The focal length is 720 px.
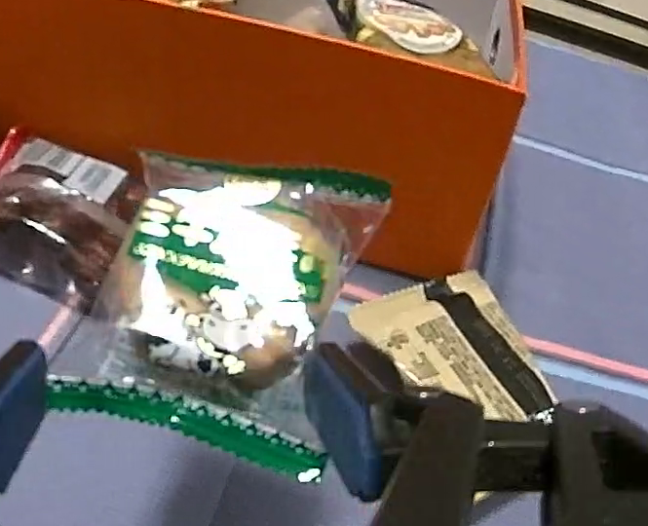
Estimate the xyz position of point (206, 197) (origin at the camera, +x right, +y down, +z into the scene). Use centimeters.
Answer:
(-2.6, -1.4, 15.6)

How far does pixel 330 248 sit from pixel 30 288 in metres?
0.176

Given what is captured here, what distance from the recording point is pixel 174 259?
0.481 feet

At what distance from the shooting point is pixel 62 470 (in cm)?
23.0

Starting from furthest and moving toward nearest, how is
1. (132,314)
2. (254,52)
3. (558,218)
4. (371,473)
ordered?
(558,218), (254,52), (132,314), (371,473)

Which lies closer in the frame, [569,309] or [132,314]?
[132,314]

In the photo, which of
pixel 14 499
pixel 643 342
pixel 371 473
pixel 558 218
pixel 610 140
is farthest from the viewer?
pixel 610 140

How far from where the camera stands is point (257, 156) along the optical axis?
0.992 ft

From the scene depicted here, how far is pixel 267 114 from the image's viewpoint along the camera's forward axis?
286 millimetres

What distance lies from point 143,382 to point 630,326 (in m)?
0.271

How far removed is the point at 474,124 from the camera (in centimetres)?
27.1

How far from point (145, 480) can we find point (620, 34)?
1.594 metres

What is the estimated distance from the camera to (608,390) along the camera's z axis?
11.86 inches

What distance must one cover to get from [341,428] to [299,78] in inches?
7.38

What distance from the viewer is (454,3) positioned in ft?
1.329

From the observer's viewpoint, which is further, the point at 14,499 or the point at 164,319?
the point at 14,499

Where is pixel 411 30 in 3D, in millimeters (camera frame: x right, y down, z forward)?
(41, -101, 310)

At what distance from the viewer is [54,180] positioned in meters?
0.287

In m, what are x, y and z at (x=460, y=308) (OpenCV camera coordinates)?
(0.055, 0.019, 0.291)

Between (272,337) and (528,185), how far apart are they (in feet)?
0.970

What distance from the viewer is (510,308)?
328 mm

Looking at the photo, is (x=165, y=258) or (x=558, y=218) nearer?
(x=165, y=258)

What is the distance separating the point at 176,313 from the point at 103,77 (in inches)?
7.30
